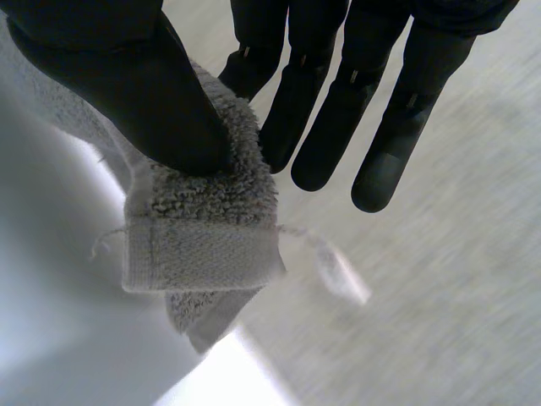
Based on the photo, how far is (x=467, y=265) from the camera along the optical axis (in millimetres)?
517

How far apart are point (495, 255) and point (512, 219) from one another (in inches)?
2.45

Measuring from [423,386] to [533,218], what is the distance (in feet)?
1.02

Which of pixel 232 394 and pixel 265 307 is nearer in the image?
pixel 232 394

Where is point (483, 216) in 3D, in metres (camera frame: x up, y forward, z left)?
(-0.026, 0.519, -0.340)

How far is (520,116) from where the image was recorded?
523 millimetres

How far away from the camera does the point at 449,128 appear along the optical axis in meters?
0.54

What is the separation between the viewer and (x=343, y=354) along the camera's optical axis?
0.54m

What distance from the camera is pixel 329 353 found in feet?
1.78

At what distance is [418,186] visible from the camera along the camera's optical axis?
54.1 centimetres

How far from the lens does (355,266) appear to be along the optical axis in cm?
54.7

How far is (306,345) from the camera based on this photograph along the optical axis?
55.1cm

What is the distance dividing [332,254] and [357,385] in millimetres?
212

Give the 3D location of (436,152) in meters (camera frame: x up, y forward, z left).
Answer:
(0.078, 0.541, -0.276)

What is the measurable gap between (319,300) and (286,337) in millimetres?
85

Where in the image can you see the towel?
(203, 245)
